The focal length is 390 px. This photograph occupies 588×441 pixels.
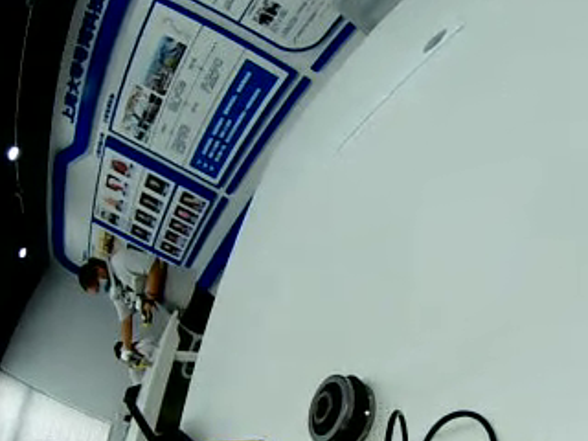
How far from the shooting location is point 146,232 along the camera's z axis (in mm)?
3495

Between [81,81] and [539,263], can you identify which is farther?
[81,81]

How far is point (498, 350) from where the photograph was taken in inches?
5.34

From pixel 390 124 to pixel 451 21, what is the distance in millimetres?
184

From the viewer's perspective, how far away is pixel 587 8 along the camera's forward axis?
19.0 centimetres

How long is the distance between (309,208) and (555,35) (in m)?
0.366

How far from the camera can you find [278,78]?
90.41 inches

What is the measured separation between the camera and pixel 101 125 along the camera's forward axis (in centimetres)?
273.5

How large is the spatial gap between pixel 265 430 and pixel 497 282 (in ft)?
0.800

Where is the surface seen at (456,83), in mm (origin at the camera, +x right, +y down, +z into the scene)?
(137, -128, 314)

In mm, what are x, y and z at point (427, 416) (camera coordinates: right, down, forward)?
(58, 88, 152)

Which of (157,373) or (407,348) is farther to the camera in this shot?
(157,373)

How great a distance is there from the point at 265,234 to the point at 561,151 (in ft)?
1.887

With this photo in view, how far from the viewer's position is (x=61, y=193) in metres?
3.334

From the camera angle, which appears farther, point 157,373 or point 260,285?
point 157,373

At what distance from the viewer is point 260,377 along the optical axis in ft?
1.235

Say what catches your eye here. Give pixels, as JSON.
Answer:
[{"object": "ring", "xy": [465, 416]}]

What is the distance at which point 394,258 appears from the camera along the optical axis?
0.254 metres
